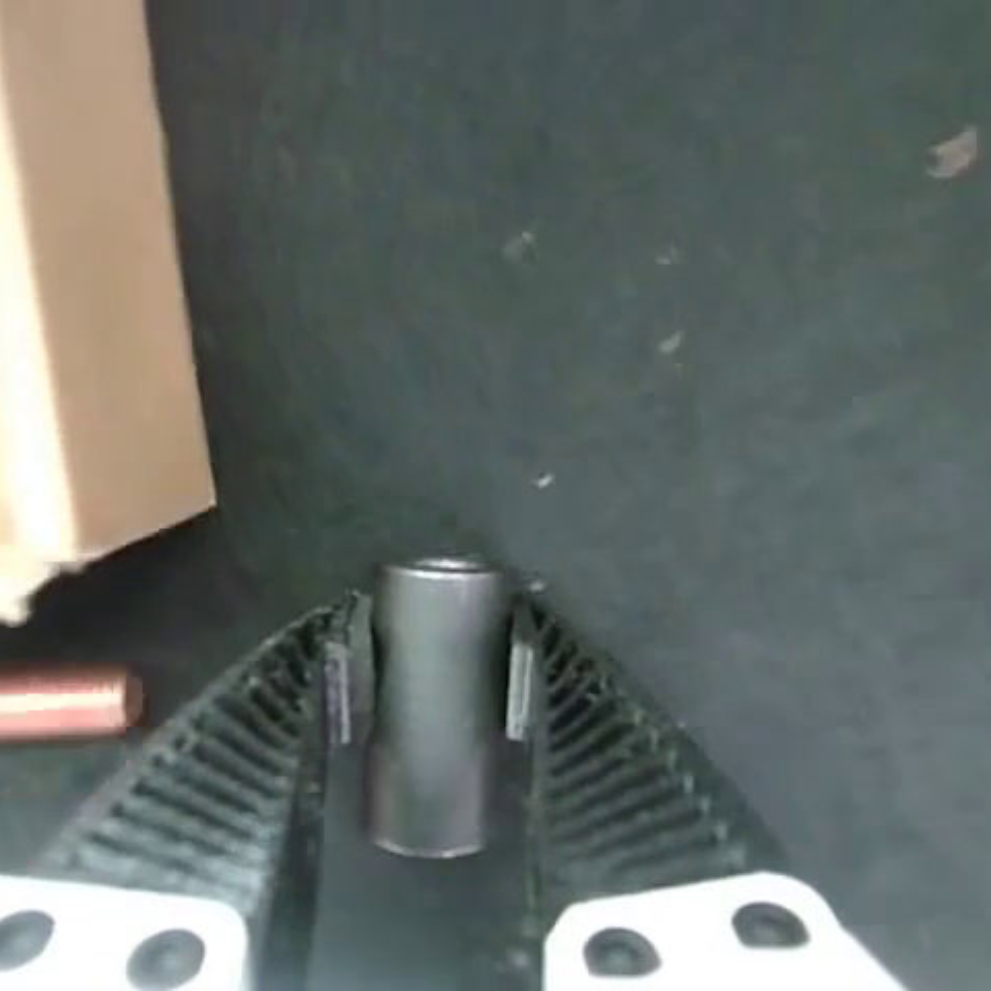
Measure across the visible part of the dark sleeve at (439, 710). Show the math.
Physical span: about 4.1 cm
Opposite edges: (438, 858), (442, 556)
Span in the image = sqrt((442 - 438)^2 + (858 - 556)^2) = 302 px
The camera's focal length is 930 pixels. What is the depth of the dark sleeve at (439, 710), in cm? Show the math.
Depth = focal length * physical span / span in the image = 930 * 4.1 / 302 = 12.6 cm
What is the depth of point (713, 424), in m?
0.12
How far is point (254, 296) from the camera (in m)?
0.13
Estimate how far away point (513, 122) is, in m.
0.12
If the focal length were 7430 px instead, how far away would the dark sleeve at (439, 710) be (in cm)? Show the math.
Depth = focal length * physical span / span in the image = 7430 * 4.1 / 302 = 100.9 cm
